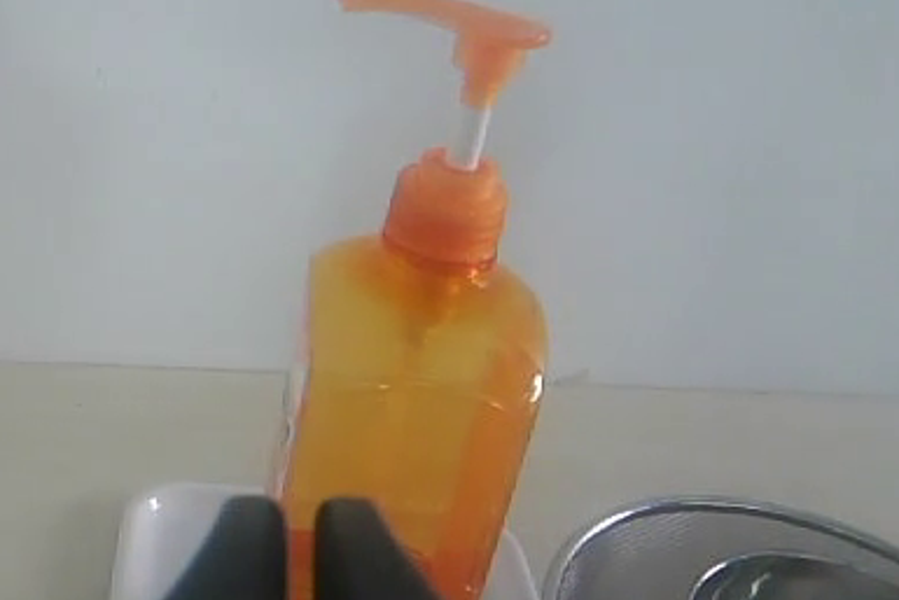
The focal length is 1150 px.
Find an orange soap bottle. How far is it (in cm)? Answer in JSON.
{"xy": [416, 384], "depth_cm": 33.6}
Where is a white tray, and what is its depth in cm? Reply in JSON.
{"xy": [166, 524], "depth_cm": 54.4}
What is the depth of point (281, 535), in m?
0.105
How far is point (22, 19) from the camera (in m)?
0.538
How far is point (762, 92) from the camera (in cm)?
63.1
